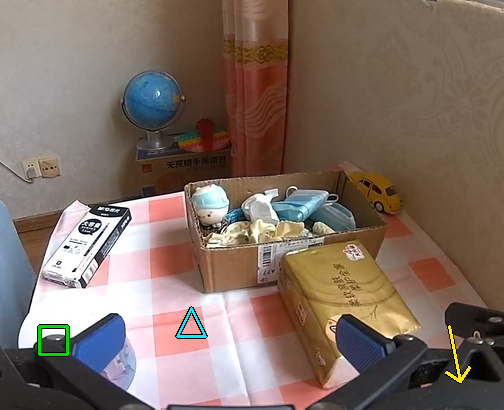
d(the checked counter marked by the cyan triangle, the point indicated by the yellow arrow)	303 mm
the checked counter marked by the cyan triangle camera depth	326 mm
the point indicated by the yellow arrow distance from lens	60 mm
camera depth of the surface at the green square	81 mm
